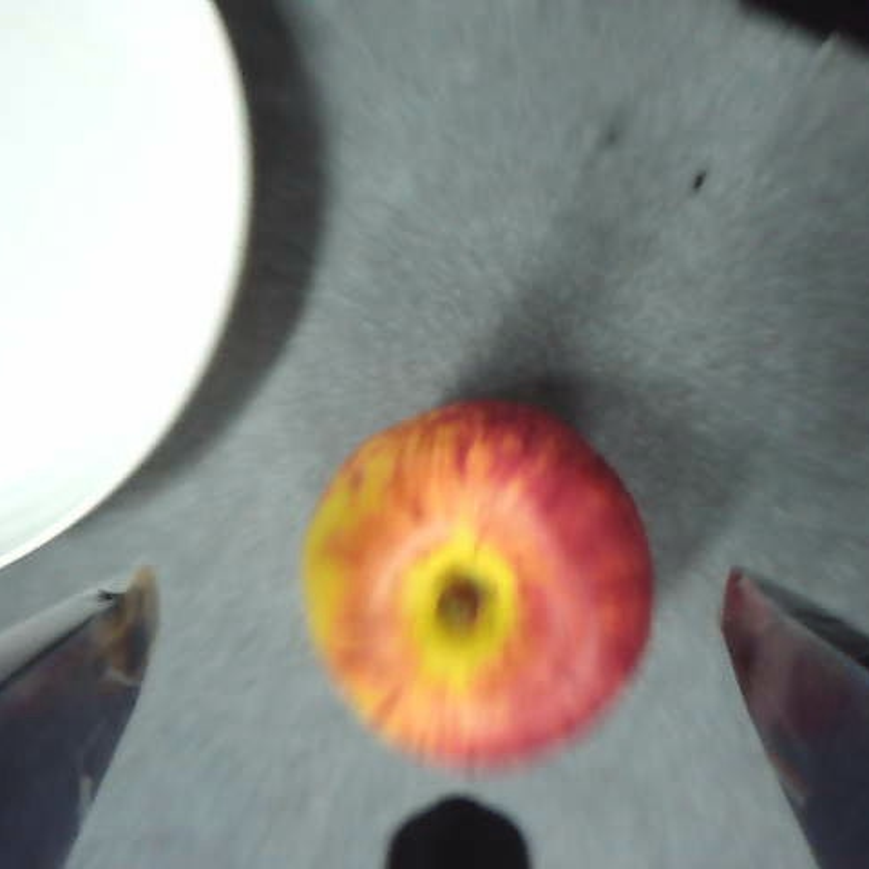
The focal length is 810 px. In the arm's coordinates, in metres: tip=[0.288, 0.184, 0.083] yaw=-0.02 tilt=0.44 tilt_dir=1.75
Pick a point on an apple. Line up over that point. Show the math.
Apple: pixel (477, 580)
Where the gripper would land: (451, 579)
Gap right in the image ≈ 0.005 m
Gap up in the image ≈ 0.000 m
Image right, in the arm's axes = (cos(yaw), sin(yaw)) = (cos(-0.02), sin(-0.02)) = (1.000, -0.020)
Image up, in the arm's axes = (-sin(yaw), cos(yaw)) = (0.020, 1.000)
Move = gap right × image right + gap up × image up = 0.005 × (1.000, -0.020) + 0.000 × (0.020, 1.000) = (0.005, 0.000) m
Target = tip + move = (0.288, 0.184) + (0.005, 0.000) = (0.293, 0.184) m
Length of the move = √(0.005² + 0.000²) = 0.005 m
Already lined up (within 0.02 m)? 0.005 < 0.02, so yes
